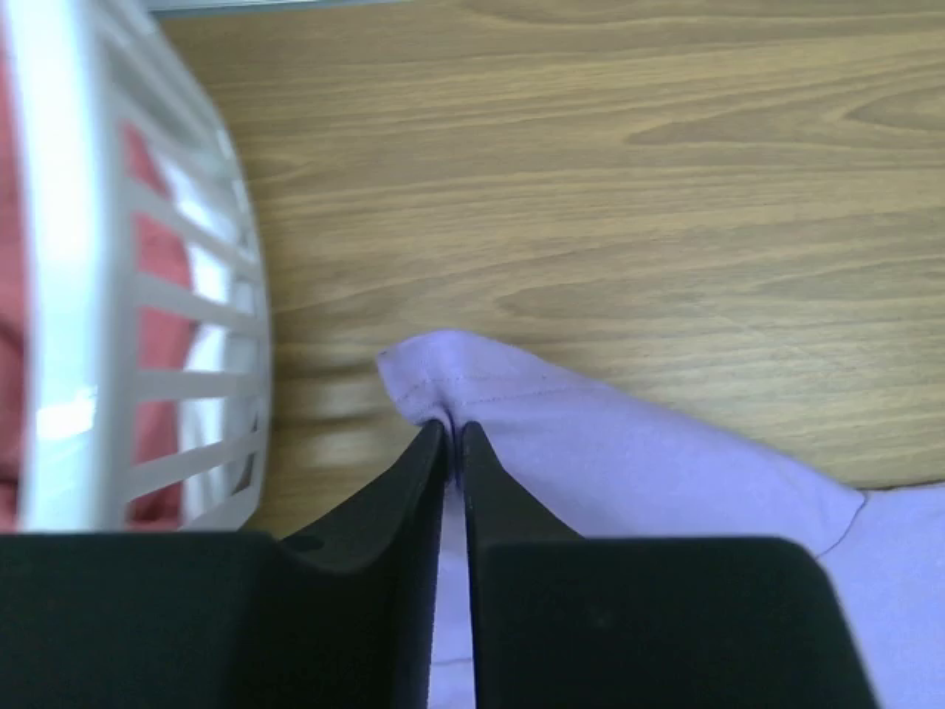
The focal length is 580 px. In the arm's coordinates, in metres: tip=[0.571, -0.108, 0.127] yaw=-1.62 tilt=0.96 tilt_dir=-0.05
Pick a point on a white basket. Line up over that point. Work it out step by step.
White basket: pixel (93, 70)
Where the gripper would land: (462, 424)
Gap right in the image ≈ -0.059 m
Gap up in the image ≈ 0.065 m
Image right, in the arm's axes = (cos(yaw), sin(yaw)) = (cos(-1.62), sin(-1.62)) = (-0.049, -0.999)
Image up, in the arm's axes = (-sin(yaw), cos(yaw)) = (0.999, -0.049)
Move = gap right · image right + gap up · image up = -0.059 · (-0.049, -0.999) + 0.065 · (0.999, -0.049) = (0.068, 0.056) m
New position = tip + move = (0.571, -0.108) + (0.068, 0.056) = (0.639, -0.052) m
Length of the move = √(0.068² + 0.056²) = 0.088 m
Lined up before moving (within 0.02 m)? 0.088 ≥ 0.02, so no
